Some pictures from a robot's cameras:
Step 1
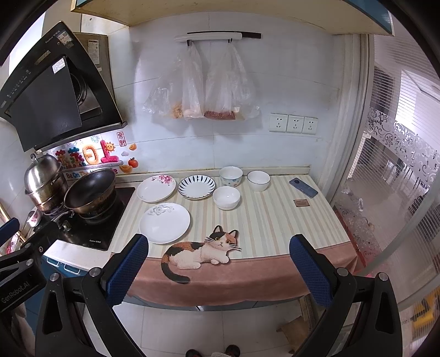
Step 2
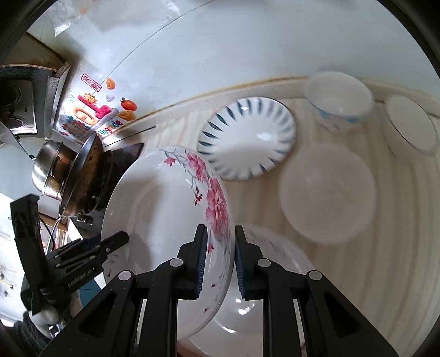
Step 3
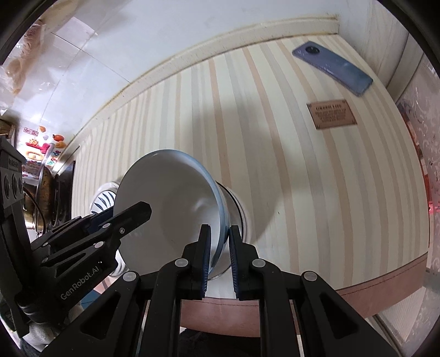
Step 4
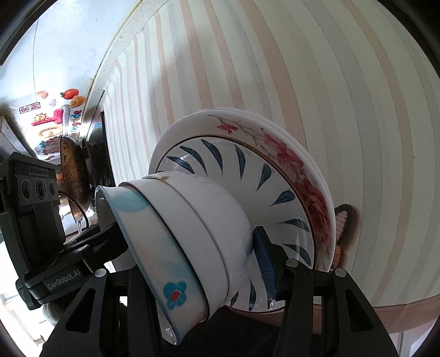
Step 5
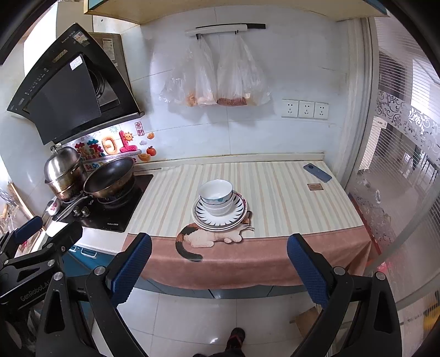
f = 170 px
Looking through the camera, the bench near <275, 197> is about 66.3cm away.
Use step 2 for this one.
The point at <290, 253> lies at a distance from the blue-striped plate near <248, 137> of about 21.1cm.
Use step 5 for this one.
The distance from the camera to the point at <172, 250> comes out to 52.4cm.
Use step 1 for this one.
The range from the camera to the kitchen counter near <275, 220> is 64.3cm.
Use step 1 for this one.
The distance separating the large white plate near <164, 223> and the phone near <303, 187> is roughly 66.7cm.
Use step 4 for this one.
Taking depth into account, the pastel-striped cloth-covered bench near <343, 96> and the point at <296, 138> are 5.1cm apart.
